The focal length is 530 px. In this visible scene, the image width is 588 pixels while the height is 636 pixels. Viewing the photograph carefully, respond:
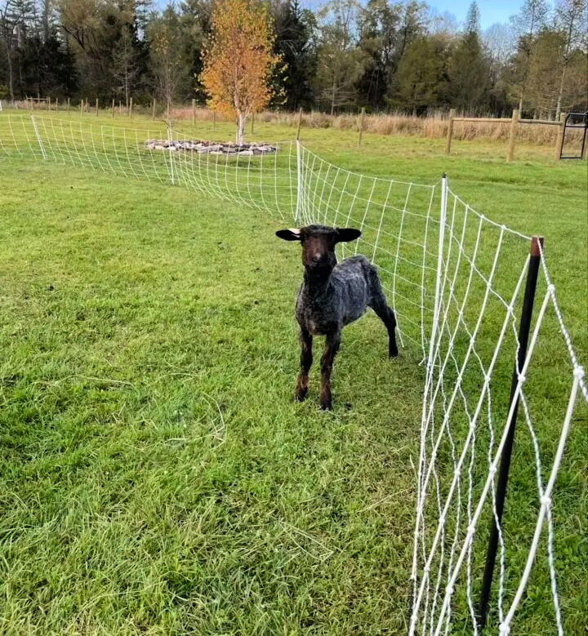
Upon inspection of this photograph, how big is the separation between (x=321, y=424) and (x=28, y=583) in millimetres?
1764

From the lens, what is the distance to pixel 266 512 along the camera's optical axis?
8.46ft

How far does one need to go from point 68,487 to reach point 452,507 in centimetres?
194

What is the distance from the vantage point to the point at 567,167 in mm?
16172

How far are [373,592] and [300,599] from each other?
0.31 m

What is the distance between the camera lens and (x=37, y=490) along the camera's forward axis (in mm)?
2613

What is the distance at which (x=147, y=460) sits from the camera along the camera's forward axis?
289 centimetres

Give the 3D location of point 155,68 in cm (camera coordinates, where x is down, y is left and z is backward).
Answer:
(-1963, 1087, -4159)

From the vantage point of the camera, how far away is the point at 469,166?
52.9 feet

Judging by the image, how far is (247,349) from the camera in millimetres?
4176

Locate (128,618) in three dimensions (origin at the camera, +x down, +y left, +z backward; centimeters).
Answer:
(115, 63, -203)

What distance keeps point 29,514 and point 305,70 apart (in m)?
45.9

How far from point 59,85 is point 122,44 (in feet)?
23.8

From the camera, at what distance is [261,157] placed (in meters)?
15.8

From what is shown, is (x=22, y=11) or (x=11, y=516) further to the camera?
(x=22, y=11)

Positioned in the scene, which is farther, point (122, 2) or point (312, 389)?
point (122, 2)

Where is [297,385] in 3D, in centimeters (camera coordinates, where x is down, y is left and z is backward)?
(46, -2, -358)

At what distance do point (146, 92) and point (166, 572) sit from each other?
158 feet

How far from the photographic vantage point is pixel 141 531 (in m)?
2.42

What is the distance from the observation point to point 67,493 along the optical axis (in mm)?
2605

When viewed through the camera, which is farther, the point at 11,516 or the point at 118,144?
the point at 118,144

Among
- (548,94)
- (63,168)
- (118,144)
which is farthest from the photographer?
(548,94)

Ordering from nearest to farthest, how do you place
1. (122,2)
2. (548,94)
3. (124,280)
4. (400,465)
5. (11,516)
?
(11,516) → (400,465) → (124,280) → (548,94) → (122,2)
